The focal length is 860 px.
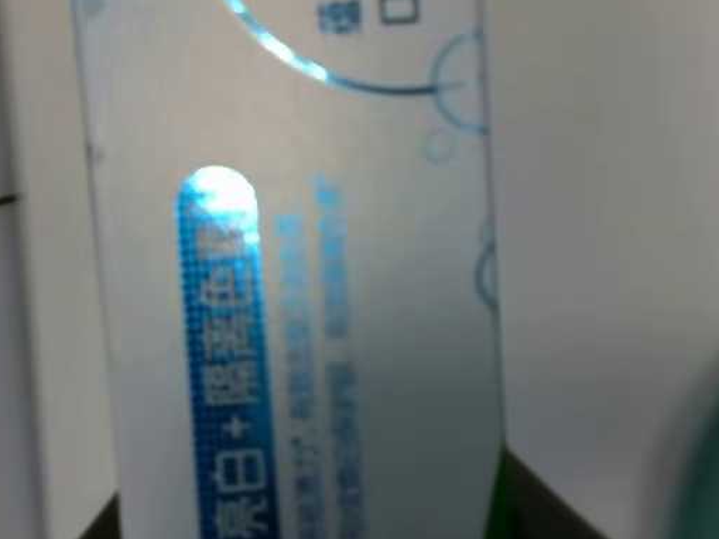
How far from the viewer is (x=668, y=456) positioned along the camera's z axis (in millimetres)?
231

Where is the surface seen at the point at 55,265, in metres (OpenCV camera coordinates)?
(-0.123, -0.001, 0.346)

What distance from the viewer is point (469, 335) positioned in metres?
0.09

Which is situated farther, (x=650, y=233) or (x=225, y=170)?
(x=650, y=233)

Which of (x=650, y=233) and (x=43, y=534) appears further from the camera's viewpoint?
(x=43, y=534)

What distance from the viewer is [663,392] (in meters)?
0.23

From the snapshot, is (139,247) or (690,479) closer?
(139,247)

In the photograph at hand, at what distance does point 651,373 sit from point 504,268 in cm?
4.7

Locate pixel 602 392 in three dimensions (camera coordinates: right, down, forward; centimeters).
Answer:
(6.6, 3.4, 23.8)

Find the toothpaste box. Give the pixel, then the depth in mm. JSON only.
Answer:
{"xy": [298, 298], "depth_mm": 82}

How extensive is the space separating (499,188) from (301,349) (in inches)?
6.48

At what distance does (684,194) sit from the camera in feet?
0.70

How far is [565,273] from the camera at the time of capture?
23.4 cm

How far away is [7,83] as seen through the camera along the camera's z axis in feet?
1.04

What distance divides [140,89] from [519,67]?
163 mm

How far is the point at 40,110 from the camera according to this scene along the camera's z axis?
0.33 metres

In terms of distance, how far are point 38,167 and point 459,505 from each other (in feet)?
0.95

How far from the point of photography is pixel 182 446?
0.08 m
